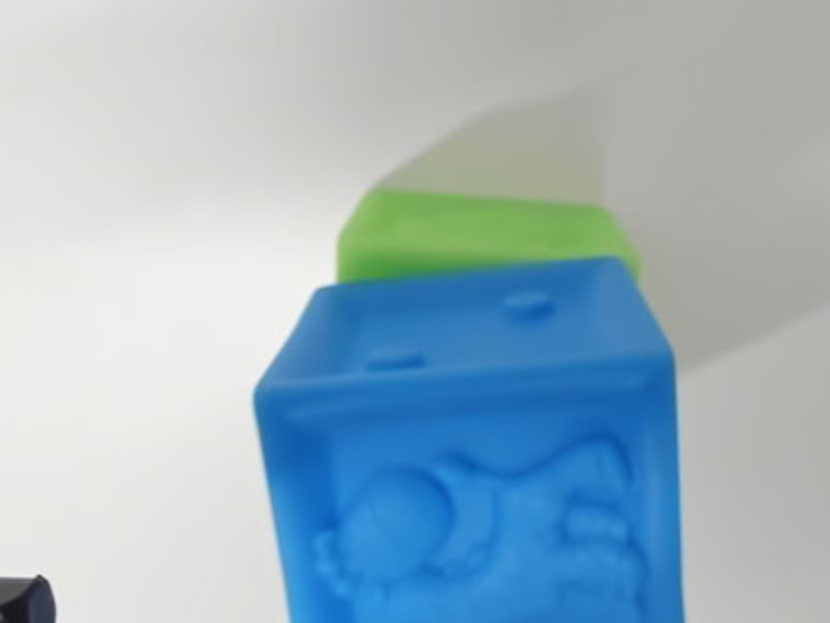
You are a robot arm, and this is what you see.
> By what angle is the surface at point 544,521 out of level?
5 deg
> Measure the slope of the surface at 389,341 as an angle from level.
89 deg
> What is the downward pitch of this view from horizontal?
74 deg
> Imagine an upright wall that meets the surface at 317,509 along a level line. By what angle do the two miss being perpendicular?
18 deg
